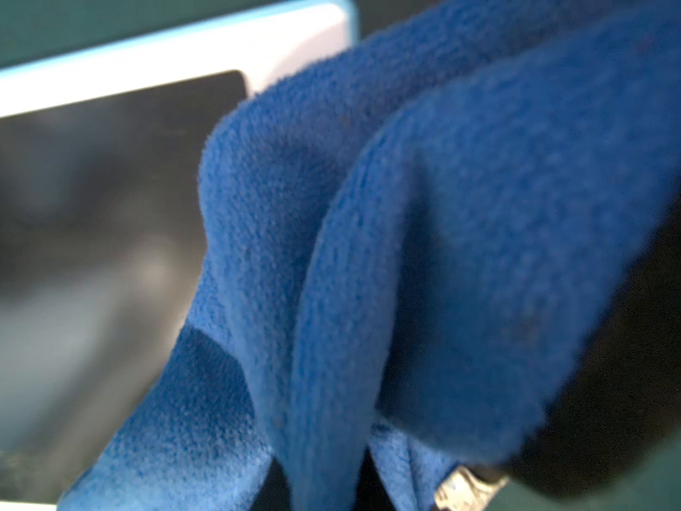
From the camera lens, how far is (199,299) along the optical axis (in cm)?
8.9

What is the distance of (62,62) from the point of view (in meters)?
0.075

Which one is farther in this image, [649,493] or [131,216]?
[649,493]

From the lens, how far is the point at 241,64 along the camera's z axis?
7.5 cm

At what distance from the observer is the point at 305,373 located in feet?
0.218

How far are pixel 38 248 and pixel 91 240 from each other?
0.071ft

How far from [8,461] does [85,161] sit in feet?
0.501

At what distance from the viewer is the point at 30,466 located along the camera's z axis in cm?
12.9

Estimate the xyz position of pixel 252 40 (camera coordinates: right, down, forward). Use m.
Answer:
(-0.024, -0.055, 0.074)

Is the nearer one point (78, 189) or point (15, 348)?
point (78, 189)

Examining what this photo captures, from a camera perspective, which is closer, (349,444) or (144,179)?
(349,444)

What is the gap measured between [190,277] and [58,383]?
0.265 feet

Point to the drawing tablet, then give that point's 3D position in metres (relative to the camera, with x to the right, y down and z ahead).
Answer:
(38, 222), at (-0.105, -0.011, 0.089)

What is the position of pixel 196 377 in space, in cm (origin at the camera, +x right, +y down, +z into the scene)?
(-4.6, 3.6, 8.8)

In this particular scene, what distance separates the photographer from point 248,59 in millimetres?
75

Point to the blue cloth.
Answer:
(438, 265)

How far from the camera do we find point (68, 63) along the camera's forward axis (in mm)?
75

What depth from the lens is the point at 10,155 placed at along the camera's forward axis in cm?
8.2

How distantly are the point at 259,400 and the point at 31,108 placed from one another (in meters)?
0.107
